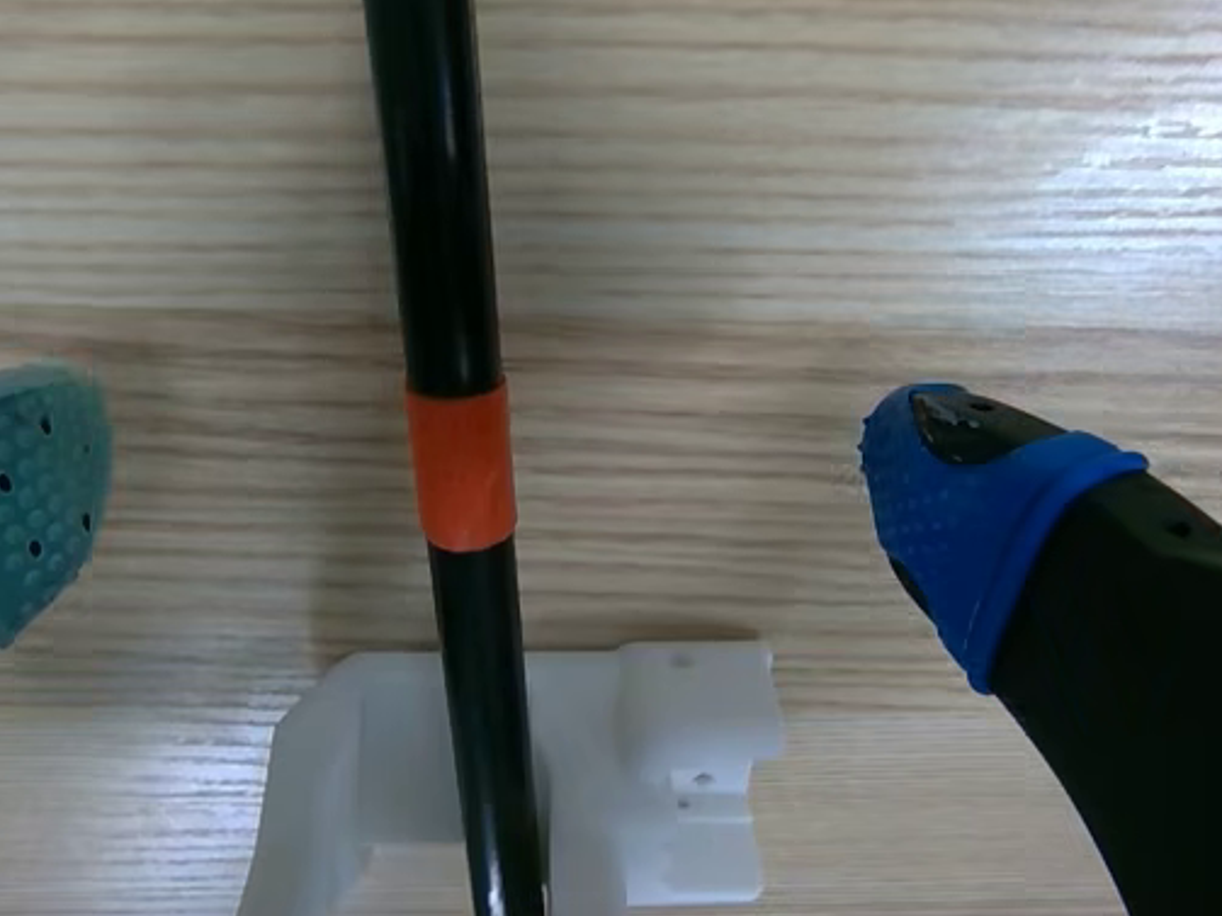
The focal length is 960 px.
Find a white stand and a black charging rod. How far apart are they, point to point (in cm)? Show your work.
White stand: pixel (686, 773), depth ≈ 15.9 cm
Black charging rod: pixel (433, 168), depth ≈ 10.0 cm
Gap in the image plane ≈ 9.5 cm
Depth gap = 15.9 − 10.0 = 5.9 cm
Straight-line distance = √(gap in the image plane² + depth gap²) = √(9.5² + 5.9²) = 11.2 cm
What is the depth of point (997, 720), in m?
0.19
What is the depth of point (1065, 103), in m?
0.13
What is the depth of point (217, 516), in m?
0.16
